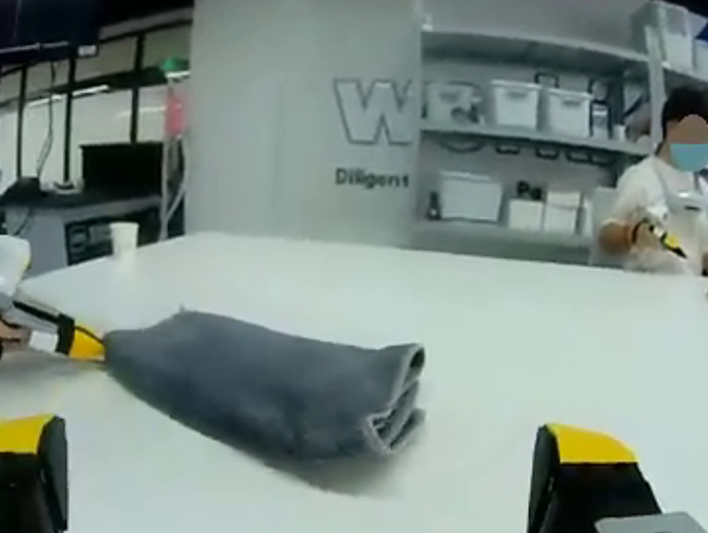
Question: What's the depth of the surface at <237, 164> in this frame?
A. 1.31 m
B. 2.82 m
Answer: B. 2.82 m

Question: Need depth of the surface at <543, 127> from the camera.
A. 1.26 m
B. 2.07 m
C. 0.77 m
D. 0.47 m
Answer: B. 2.07 m

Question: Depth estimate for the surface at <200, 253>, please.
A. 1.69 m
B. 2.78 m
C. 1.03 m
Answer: C. 1.03 m

